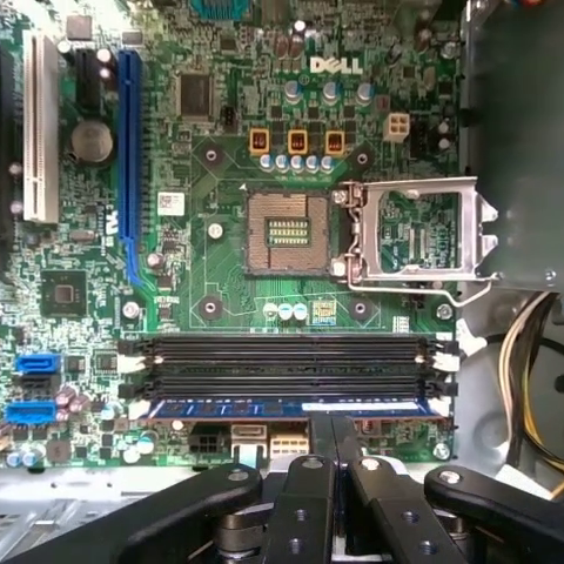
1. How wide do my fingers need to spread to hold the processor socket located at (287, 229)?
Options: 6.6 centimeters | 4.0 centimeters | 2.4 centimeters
4.0 centimeters
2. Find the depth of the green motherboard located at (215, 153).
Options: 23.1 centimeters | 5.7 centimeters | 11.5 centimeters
23.1 centimeters
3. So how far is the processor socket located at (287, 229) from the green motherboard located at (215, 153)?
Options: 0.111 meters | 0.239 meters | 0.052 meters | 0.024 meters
0.052 meters
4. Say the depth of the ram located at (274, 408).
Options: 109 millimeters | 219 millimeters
219 millimeters
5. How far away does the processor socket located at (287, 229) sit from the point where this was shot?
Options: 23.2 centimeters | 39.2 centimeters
23.2 centimeters
